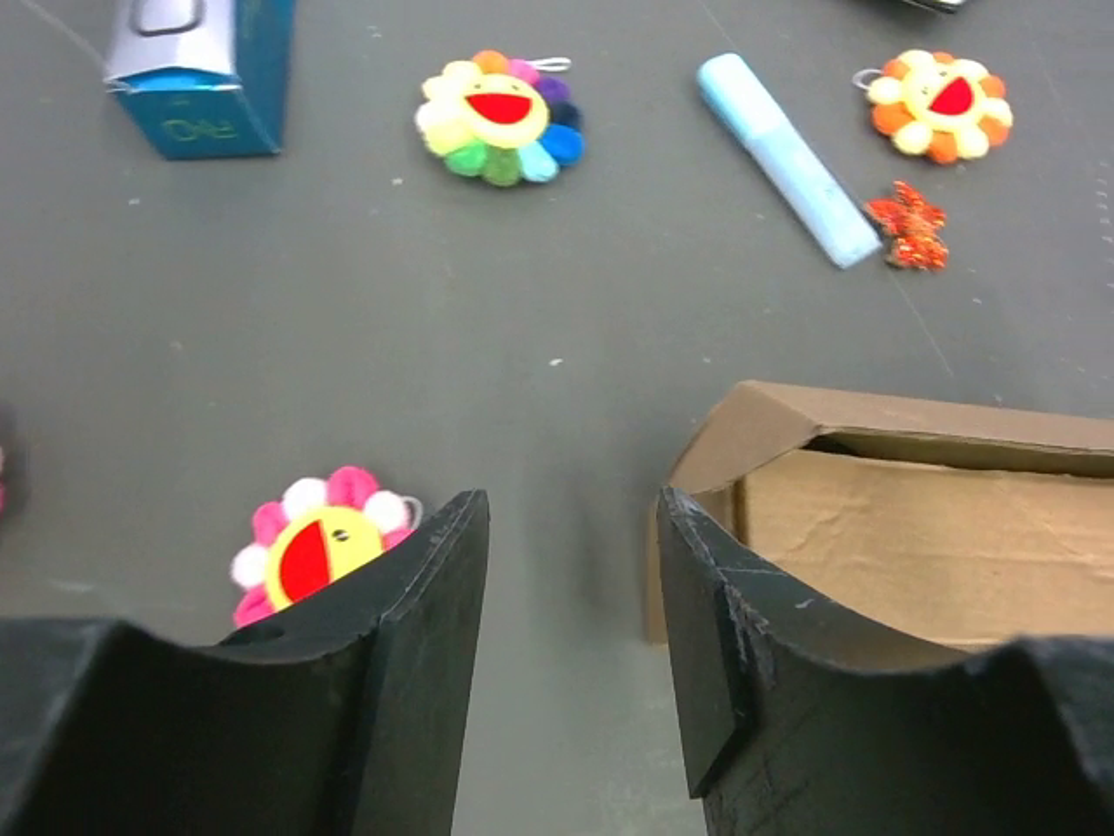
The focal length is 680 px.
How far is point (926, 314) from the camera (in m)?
0.306
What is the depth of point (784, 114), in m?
0.335
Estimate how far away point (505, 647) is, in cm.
23.5
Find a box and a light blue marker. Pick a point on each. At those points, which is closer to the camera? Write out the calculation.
Box: at (195, 68), depth ≈ 24.4 cm
Light blue marker: at (733, 91), depth ≈ 31.4 cm
Comparison: 24.4 < 31.4
Closer: box
